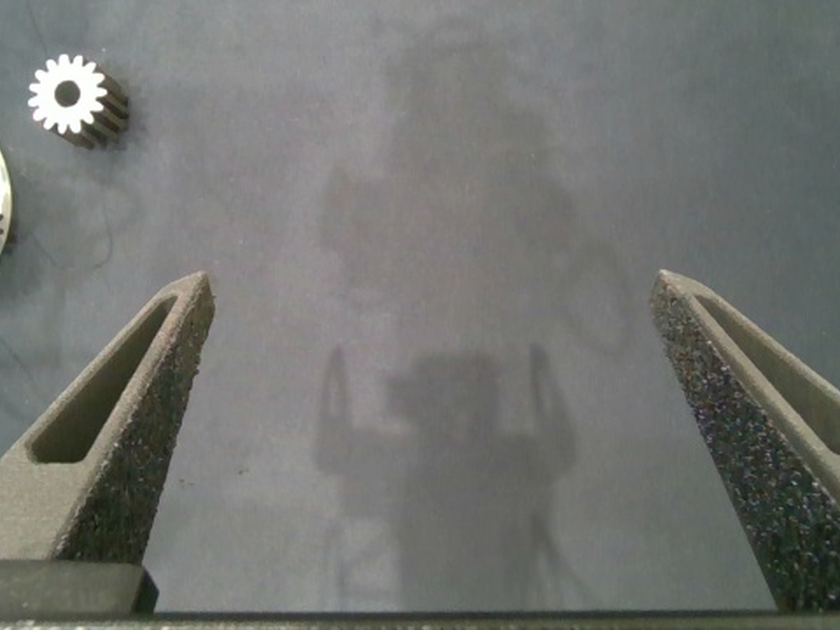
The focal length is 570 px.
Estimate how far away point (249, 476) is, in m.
0.30
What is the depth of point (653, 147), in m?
0.29
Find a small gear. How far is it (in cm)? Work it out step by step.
Location: (81, 104)
Edges: (62, 135), (98, 69)
Apparent size = √((98 - 62)² + (135 - 69)²) = 75 px
Physical size ≈ 3.9 cm
Distance = focal length · physical size / apparent size = 570 · 3.9 / 75 = 29.6 cm
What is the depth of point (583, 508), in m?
0.29
